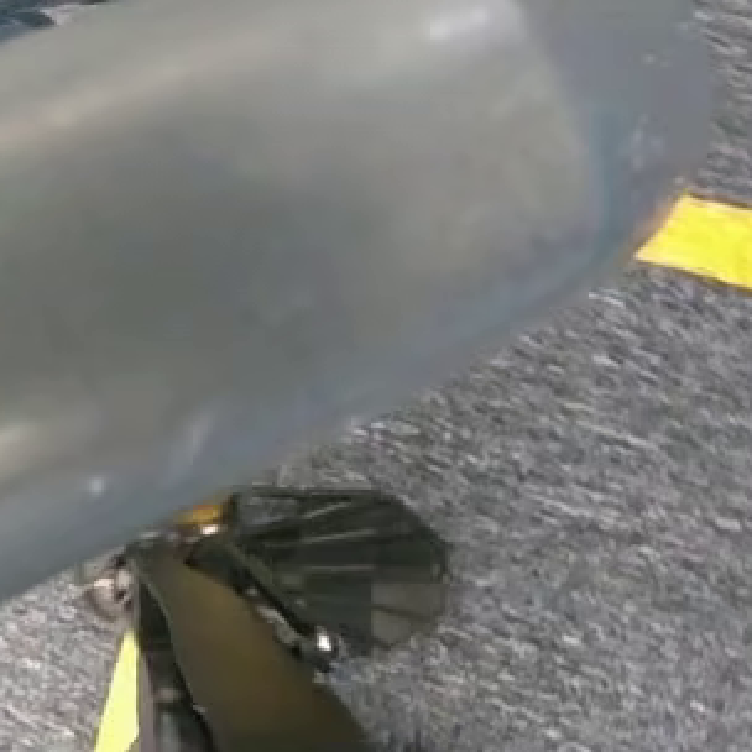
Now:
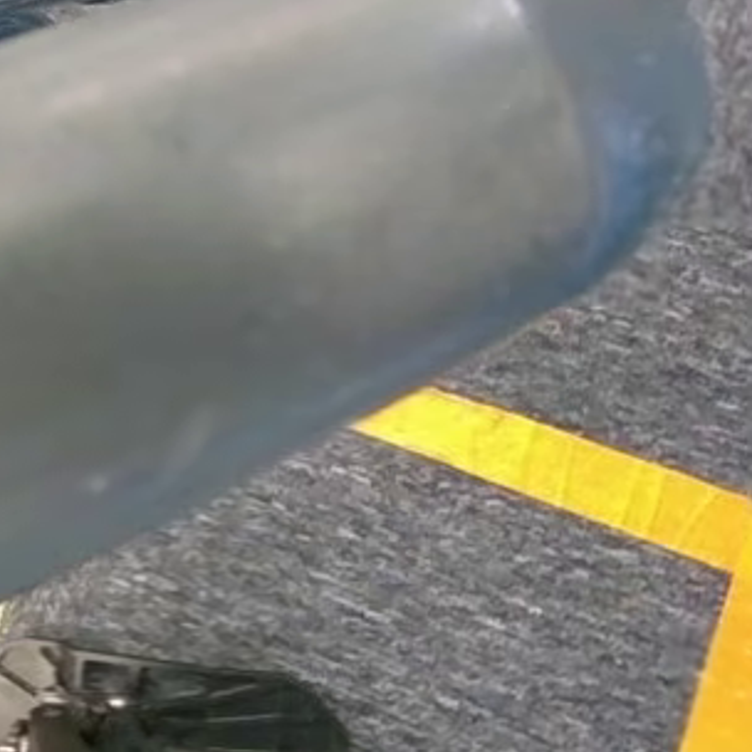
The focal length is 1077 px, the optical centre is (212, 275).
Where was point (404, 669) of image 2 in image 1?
[676, 494]
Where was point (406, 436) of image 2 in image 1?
[662, 252]
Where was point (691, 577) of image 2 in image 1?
out of view
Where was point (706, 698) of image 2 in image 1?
out of view
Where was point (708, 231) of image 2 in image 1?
out of view
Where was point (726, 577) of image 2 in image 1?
out of view
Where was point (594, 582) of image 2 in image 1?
out of view
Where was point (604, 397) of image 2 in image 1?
out of view
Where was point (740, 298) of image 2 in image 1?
out of view
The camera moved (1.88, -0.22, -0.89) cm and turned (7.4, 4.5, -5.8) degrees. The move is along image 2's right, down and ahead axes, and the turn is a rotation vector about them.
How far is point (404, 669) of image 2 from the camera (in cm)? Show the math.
Same point in image 1: (676, 494)
Lens distortion: small
Without the rotation = (676, 494) rotated by (-7.4, -4.5, 5.8) degrees = (563, 677)
Parallax in x = 563 - 404 = 159 px
Pixels from centre = 563 - 212 = 351 px
Depth = (focal length * move right - pixels from centre * move ahead) / parallax = (1077 * 1.88 - 351 * (-0.89)) / 159 = (2024.76 - (-312.39)) / 159 = 2337.15 / 159 = 14.7 cm
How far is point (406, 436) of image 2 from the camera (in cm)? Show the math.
Same point in image 1: (662, 252)
Lens distortion: small
Without the rotation = (662, 252) rotated by (-7.4, -4.5, 5.8) degrees = (562, 431)
Parallax in x = 562 - 406 = 156 px
Pixels from centre = 562 - 212 = 350 px
Depth = (focal length * move right - pixels from centre * move ahead) / parallax = (1077 * 1.88 - 350 * (-0.89)) / 156 = (2024.76 - (-311.5)) / 156 = 2336.26 / 156 = 15.0 cm
